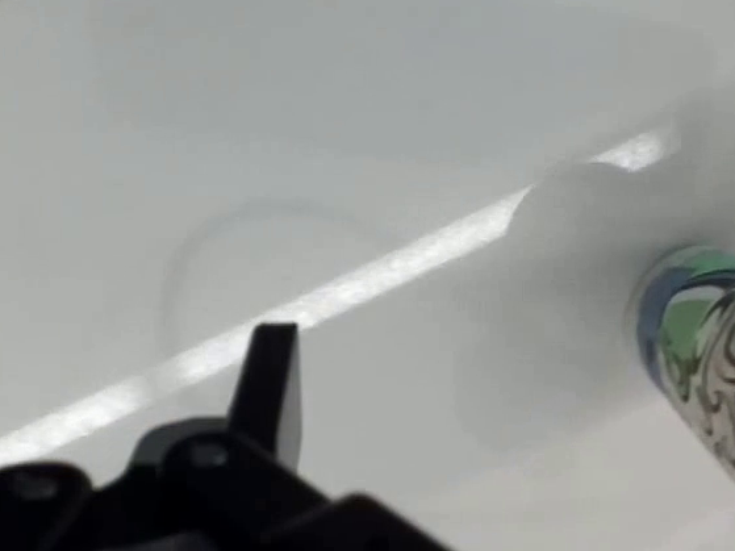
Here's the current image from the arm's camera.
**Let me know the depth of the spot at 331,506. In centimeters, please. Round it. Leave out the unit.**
10

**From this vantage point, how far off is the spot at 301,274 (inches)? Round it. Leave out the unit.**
14

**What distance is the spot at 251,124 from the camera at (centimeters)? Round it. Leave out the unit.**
33

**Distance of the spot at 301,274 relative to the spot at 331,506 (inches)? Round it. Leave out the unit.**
10

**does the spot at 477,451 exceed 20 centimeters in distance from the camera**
yes

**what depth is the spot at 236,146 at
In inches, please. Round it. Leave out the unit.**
13

